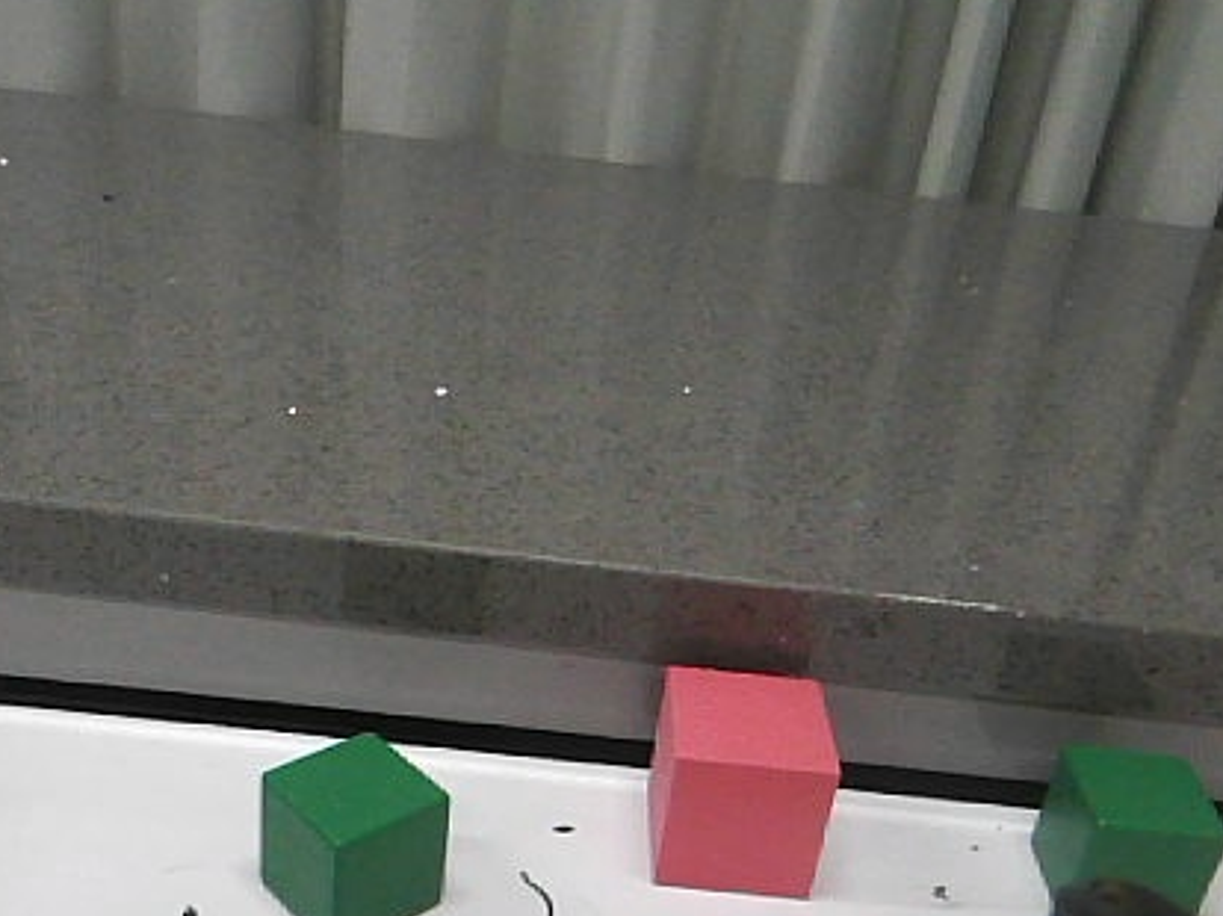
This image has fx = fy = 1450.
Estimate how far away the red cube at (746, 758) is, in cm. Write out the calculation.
True size ≈ 8.2 cm
Edge pixels: (733, 891), (755, 673)
Apparent size = √((755 - 733)² + (891 - 673)²) = 219 px
Distance from the camera = focal length · true size / apparent size = 1450 · 8.2 / 219 = 54.3 cm
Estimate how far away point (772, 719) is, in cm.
53.4
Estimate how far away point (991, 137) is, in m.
1.103
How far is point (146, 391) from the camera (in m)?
0.642
